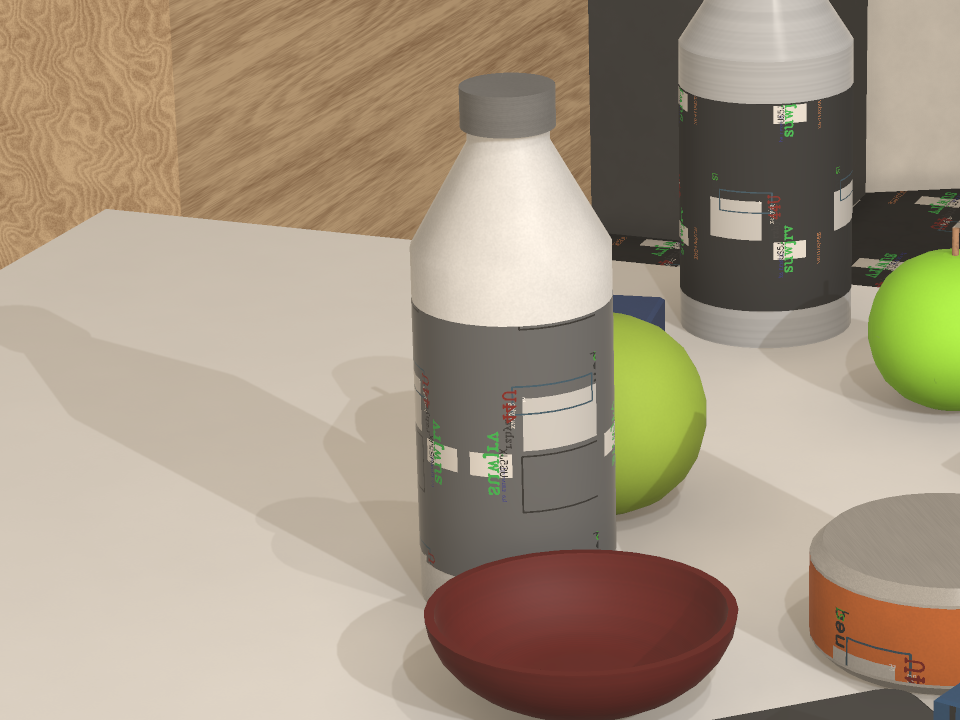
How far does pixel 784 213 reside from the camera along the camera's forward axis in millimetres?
1312

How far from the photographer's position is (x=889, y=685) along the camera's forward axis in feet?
3.385

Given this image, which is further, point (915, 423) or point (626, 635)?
point (915, 423)

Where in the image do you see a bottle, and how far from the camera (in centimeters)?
(511, 344), 105.2 centimeters

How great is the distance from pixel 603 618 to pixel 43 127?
1.281 meters

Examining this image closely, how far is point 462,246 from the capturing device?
105.1cm

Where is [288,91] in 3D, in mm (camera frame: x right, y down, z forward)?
(-134, -188, 2391)

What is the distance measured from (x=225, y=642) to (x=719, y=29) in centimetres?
35.4

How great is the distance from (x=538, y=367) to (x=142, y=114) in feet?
4.024

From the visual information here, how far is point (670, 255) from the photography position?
4358 mm

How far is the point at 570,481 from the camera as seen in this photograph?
1073 mm

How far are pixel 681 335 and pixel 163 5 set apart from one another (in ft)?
3.083

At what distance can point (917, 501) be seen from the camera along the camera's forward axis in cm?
108.2

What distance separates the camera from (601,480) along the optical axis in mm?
1083

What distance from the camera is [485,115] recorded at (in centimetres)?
104.7

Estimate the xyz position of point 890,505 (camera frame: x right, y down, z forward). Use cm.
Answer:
(13.0, 4.6, 108.0)

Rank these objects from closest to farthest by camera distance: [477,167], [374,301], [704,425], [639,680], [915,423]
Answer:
[639,680] < [477,167] < [704,425] < [915,423] < [374,301]

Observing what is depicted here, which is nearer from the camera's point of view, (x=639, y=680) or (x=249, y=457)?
(x=639, y=680)
